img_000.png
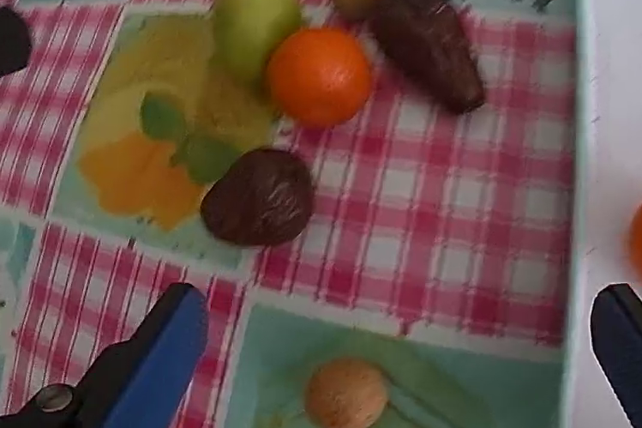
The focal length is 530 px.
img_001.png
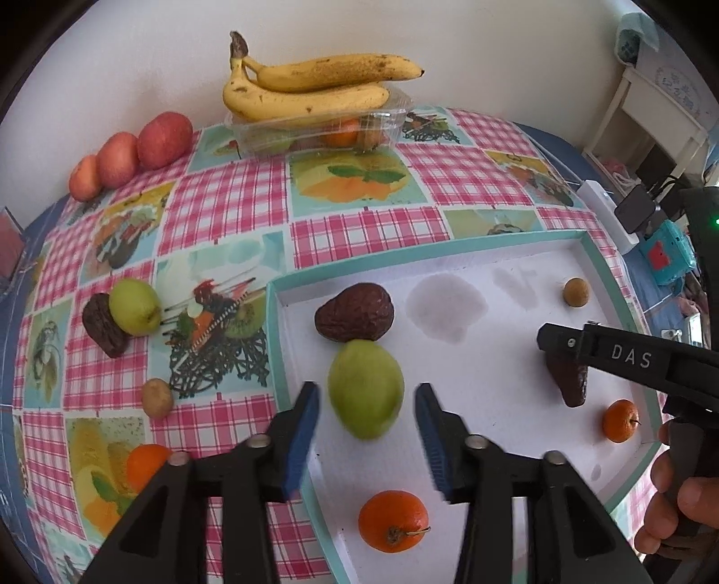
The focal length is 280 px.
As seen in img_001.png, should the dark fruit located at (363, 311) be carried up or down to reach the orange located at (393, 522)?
down

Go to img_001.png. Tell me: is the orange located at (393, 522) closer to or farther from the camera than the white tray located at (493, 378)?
closer

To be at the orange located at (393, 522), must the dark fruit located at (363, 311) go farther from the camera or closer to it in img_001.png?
closer

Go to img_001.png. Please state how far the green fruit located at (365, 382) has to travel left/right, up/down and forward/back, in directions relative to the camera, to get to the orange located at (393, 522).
1.3cm to the right / 6.5cm down / 2.2cm back

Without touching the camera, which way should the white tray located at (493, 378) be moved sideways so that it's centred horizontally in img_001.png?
left

